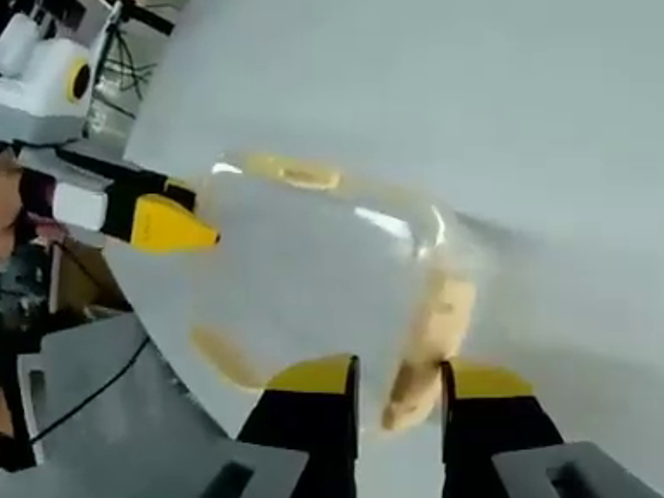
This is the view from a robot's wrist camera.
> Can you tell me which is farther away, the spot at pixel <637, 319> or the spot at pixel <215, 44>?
The spot at pixel <215, 44>
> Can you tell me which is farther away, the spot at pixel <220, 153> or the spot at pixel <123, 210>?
The spot at pixel <220, 153>
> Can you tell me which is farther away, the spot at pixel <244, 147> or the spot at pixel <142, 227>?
The spot at pixel <244, 147>
